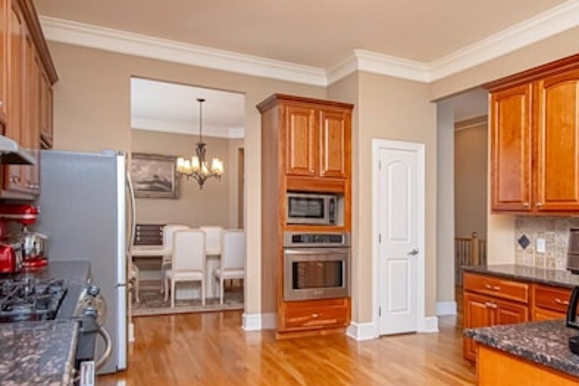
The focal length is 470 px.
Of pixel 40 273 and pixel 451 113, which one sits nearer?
pixel 40 273

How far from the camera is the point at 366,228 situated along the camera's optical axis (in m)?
4.68

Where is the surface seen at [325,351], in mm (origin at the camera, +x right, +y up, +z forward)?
(325, -1410, 4083)

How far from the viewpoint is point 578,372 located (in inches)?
43.2

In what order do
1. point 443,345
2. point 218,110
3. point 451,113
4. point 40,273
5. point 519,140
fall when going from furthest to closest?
point 218,110 > point 451,113 > point 443,345 > point 519,140 > point 40,273

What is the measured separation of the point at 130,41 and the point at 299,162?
186 cm

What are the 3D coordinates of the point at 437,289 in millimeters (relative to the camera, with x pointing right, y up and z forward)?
(1797, -1177, 5532)

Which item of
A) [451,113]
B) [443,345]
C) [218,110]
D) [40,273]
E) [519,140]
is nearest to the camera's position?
[40,273]

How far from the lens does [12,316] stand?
1685 mm

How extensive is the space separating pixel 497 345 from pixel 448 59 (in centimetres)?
396

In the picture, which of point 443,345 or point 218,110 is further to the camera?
point 218,110

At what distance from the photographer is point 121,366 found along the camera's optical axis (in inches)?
140

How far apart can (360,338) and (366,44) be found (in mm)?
2817

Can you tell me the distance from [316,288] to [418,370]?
1.38m

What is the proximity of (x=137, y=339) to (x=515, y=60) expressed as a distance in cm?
425

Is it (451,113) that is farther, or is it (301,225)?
(451,113)

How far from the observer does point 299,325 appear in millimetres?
4530

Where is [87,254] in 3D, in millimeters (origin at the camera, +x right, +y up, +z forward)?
(-1428, -448, 3459)

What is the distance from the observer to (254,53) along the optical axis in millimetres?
4865

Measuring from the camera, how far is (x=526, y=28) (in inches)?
152

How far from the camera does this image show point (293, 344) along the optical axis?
14.2 ft

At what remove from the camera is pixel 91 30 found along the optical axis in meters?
4.34

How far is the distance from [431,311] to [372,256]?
3.19ft
